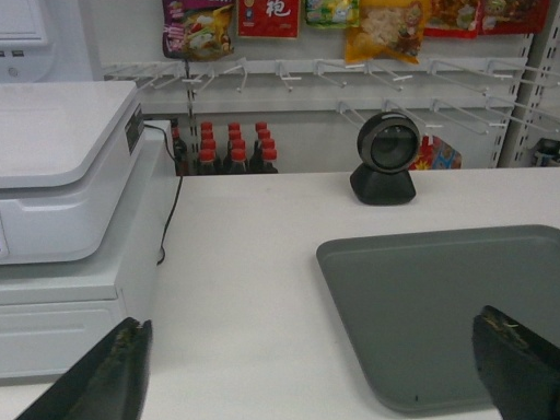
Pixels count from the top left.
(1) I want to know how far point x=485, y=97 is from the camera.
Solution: roughly 1214 mm
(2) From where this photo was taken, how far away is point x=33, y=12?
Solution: roughly 535 mm
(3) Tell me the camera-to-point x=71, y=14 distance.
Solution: roughly 567 mm
